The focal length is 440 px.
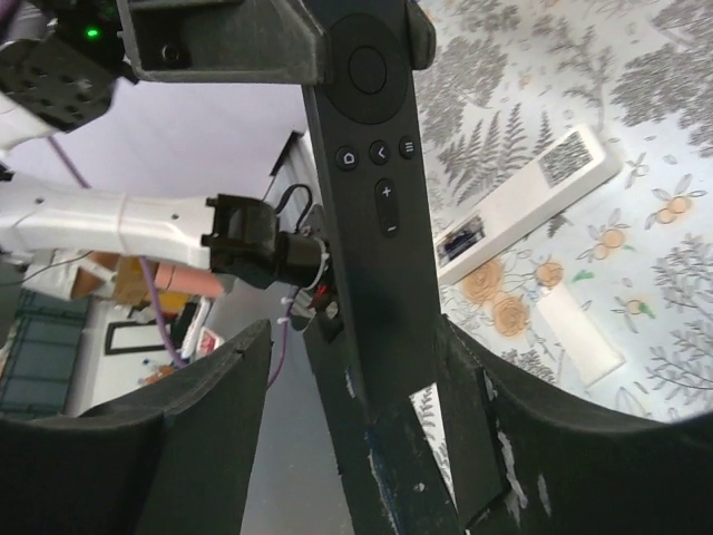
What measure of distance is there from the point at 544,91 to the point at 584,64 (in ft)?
0.102

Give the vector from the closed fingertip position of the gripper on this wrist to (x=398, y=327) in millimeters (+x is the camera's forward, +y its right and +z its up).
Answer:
(7, 16, 0)

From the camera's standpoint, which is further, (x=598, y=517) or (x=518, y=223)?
(x=518, y=223)

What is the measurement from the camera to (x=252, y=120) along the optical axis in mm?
707

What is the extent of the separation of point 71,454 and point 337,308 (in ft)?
1.457

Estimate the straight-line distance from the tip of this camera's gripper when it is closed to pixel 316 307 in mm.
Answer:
381

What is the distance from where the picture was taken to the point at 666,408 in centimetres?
21.4

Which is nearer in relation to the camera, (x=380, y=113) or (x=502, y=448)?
(x=502, y=448)

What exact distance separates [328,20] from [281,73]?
20 mm

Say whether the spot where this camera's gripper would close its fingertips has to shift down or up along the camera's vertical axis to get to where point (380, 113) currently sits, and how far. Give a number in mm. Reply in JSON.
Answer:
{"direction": "up", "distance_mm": 69}

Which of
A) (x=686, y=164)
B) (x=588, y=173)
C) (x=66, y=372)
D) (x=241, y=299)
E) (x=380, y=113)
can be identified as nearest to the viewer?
(x=380, y=113)

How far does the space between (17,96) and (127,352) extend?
1959 mm

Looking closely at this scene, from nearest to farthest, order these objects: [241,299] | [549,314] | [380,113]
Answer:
1. [380,113]
2. [549,314]
3. [241,299]

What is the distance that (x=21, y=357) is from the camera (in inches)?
90.30

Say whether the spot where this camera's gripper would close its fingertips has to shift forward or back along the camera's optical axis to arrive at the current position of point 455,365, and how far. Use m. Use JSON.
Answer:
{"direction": "back", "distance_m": 0.035}

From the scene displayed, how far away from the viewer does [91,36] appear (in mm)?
239

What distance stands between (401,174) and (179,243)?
1.143 ft

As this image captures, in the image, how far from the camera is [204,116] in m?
0.677

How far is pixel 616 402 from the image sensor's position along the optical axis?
0.766 feet

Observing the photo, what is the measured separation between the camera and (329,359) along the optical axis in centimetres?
49.1

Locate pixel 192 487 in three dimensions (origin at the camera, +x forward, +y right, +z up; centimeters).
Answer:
(7.6, -2.9, -3.7)

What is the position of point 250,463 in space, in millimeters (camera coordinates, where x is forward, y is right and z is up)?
(116, -28, -51)

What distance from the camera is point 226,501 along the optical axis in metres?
0.096

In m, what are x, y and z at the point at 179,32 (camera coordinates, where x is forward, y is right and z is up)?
(0.151, -0.062, 0.083)

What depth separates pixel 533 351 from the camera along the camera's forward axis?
28.2 centimetres

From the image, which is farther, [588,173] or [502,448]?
[588,173]

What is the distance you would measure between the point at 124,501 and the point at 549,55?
0.374m
